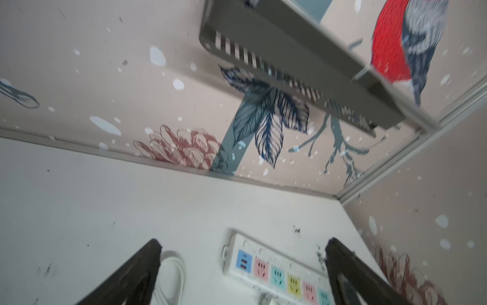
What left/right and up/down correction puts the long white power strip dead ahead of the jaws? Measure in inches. 1.4 inches right, 11.4 inches down
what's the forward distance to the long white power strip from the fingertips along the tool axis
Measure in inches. roughly 6.4 inches
